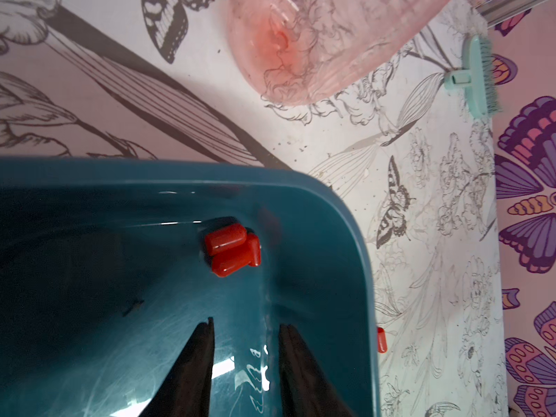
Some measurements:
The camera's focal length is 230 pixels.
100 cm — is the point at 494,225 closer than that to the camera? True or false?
True.

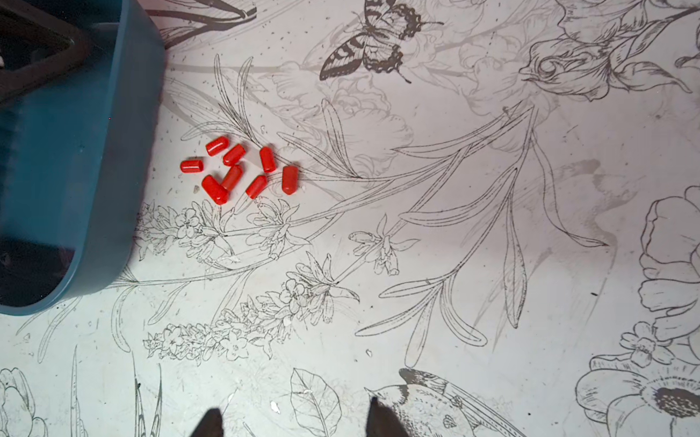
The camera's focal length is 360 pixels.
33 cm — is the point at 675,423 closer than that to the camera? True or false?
True.

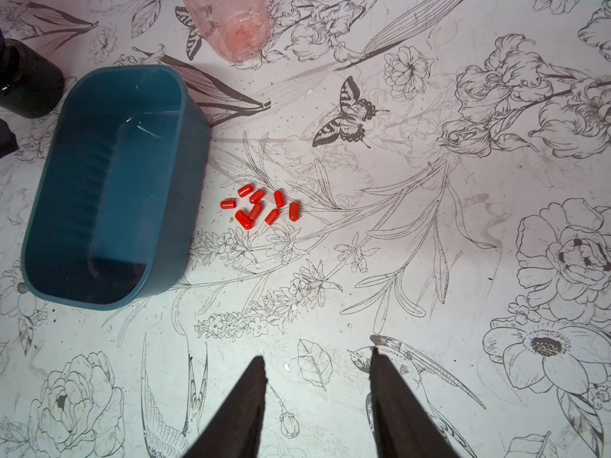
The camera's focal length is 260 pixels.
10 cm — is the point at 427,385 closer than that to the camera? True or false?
False.

